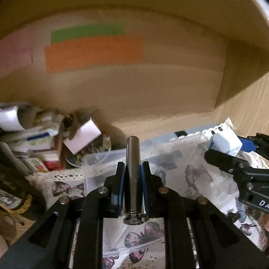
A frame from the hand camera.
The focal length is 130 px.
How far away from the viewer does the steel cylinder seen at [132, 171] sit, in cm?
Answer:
10.9 centimeters
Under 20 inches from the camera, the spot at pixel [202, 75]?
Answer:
yes
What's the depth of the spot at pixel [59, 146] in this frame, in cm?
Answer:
20.0 centimeters
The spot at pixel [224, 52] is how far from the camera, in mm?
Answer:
278 millimeters
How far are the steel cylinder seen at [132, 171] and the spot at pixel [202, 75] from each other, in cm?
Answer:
36.5 centimeters
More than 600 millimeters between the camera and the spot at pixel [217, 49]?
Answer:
no
